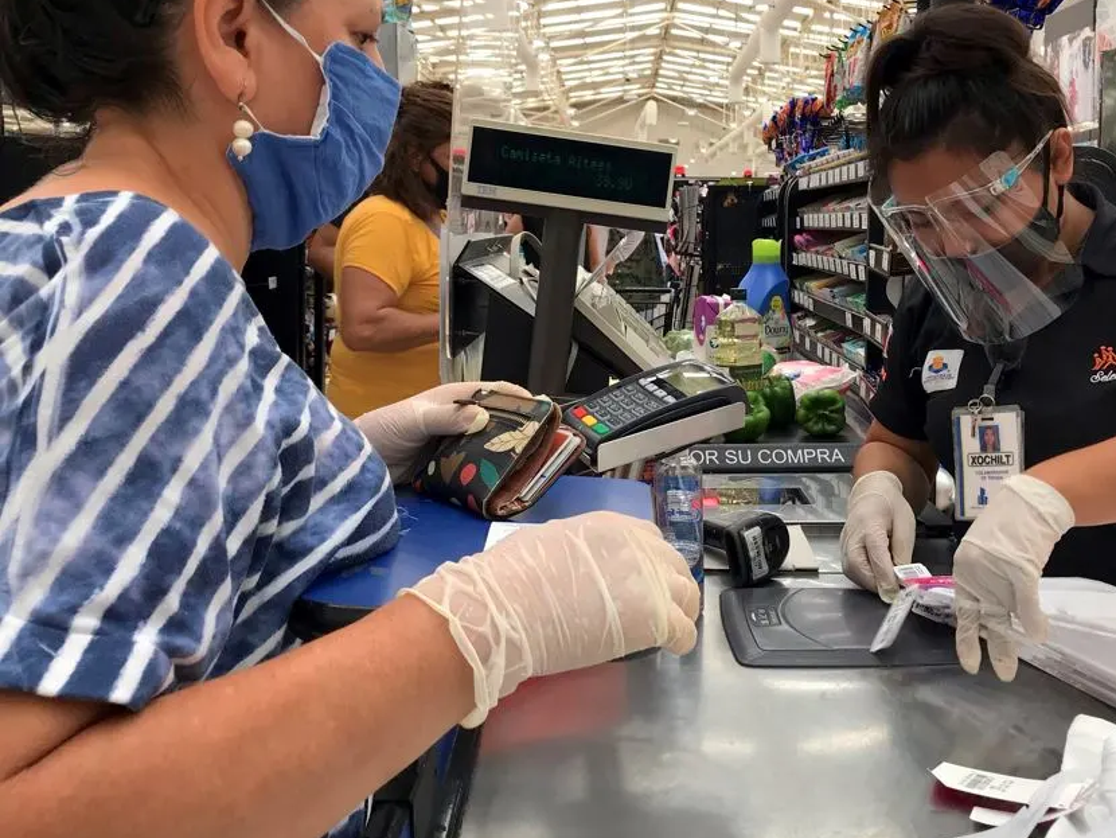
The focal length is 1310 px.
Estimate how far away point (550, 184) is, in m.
1.299
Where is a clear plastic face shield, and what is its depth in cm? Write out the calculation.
Position in the image: (991, 248)
Edges: (948, 186), (1045, 326)
Apparent span = √((1045 − 948)² + (326 − 186)²) = 170 px
Physical span ≈ 16.3 cm
Distance = focal length × physical span ÷ apparent span = 1310 × 16.3 ÷ 170 = 125.6 cm
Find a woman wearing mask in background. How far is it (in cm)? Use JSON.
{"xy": [1053, 355], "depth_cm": 127.7}
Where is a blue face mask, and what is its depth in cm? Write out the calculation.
Position in the image: (320, 155)
Edges: (258, 249), (374, 63)
Apparent span = √((374 − 258)² + (249 − 63)²) = 219 px
Physical span ≈ 14.6 cm
Distance = focal length × physical span ÷ apparent span = 1310 × 14.6 ÷ 219 = 87.3 cm
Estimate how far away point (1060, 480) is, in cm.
107.0
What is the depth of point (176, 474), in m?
0.642
